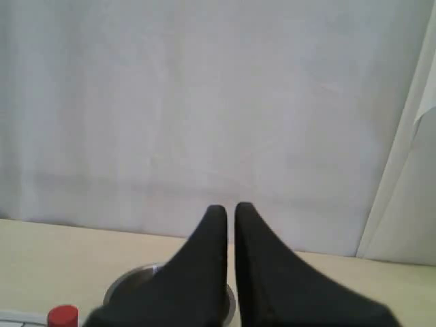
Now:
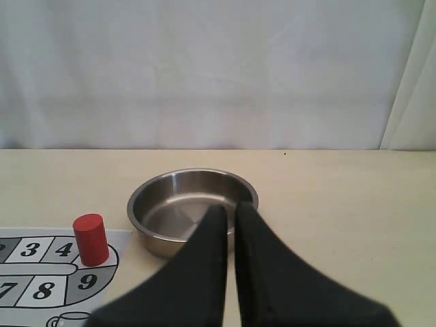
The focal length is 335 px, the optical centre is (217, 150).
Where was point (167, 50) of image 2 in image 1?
[165, 144]
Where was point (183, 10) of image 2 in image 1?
[185, 112]
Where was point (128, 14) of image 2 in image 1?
[135, 110]
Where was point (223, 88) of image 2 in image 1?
[212, 182]
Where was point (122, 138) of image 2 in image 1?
[108, 219]
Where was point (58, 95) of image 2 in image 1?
[55, 172]
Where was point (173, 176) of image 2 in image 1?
[154, 269]
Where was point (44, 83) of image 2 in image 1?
[43, 160]
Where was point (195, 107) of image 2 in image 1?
[184, 197]
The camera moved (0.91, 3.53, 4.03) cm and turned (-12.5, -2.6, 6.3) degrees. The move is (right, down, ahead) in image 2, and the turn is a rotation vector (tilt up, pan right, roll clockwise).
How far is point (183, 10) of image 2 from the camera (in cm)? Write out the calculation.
Same point in image 1: (185, 112)
Lens distortion: small
Without the rotation = (185, 112) rotated by (12.5, 2.6, -6.3) degrees = (191, 38)
Shift in y = 38 - 10 = 28 px
Pixels from centre = 38 - 150 = -112 px
Depth = (focal length × move down - pixels from centre × move ahead) / shift = (335 × 3.53 - (-112) × 4.03) / 28 = (1182.55 - (-451.36)) / 28 = 1633.91 / 28 = 58.4 cm
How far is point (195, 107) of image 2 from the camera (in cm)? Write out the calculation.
Same point in image 1: (184, 197)
Lens distortion: small
Without the rotation = (184, 197) rotated by (12.5, 2.6, -6.3) degrees = (201, 126)
Shift in y = 126 - 107 = 19 px
Pixels from centre = 126 - 150 = -24 px
Depth = (focal length × move down - pixels from centre × move ahead) / shift = (335 × 3.53 - (-24) × 4.03) / 19 = (1182.55 - (-96.72)) / 19 = 1279.27 / 19 = 67.3 cm
